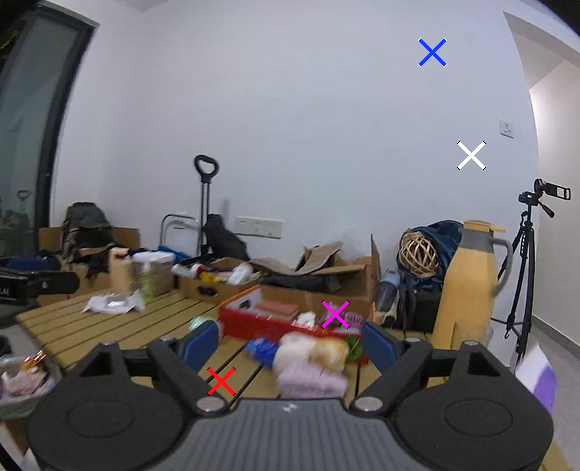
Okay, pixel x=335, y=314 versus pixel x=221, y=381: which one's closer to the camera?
pixel x=221, y=381
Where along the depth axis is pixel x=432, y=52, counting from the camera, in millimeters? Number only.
975
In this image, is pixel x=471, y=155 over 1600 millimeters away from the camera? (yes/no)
No
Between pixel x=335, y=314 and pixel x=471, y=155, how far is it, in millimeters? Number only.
1074
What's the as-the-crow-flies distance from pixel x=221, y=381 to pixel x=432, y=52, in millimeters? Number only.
1695
